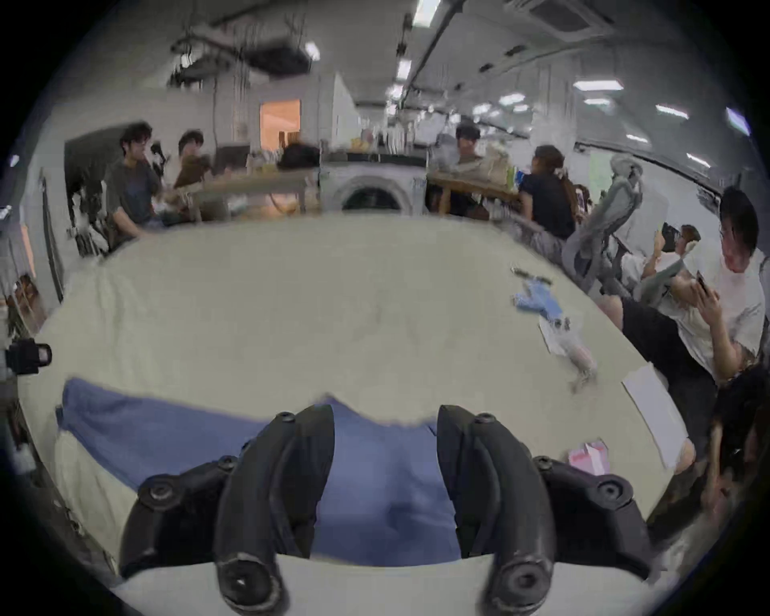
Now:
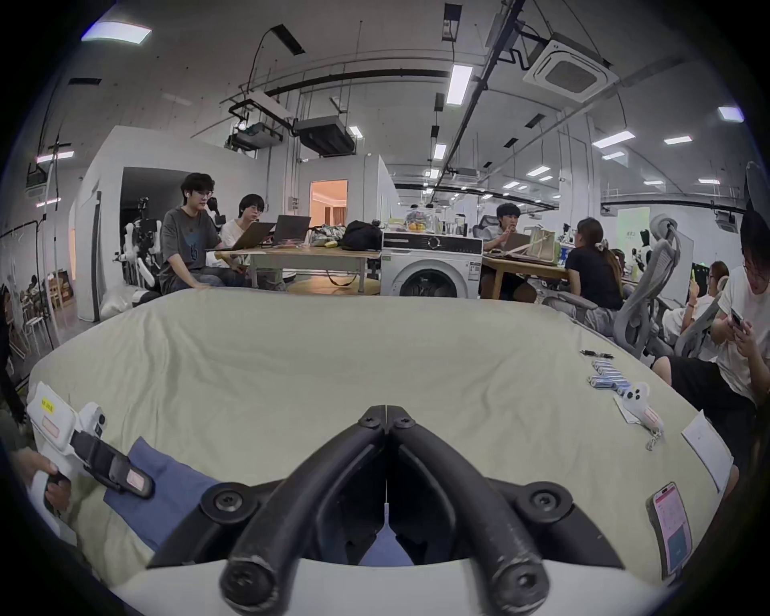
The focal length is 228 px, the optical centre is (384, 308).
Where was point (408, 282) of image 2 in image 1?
[351, 200]
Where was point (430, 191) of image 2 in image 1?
[393, 111]
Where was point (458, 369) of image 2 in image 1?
[363, 280]
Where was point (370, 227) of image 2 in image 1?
[309, 146]
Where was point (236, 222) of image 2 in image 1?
[178, 161]
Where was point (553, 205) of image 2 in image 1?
[524, 136]
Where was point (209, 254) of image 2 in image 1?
[152, 200]
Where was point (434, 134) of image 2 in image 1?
[401, 52]
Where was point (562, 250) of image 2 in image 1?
[518, 173]
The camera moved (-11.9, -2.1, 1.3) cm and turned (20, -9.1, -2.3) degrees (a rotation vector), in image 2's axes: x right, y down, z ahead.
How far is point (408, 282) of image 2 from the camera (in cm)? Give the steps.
Same point in image 1: (351, 200)
Lens distortion: too large to triangulate
Depth by eye ≈ 133.6 cm
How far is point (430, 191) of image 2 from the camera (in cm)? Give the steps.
Same point in image 1: (393, 111)
Lens distortion: too large to triangulate
Depth by eye ≈ 726.2 cm
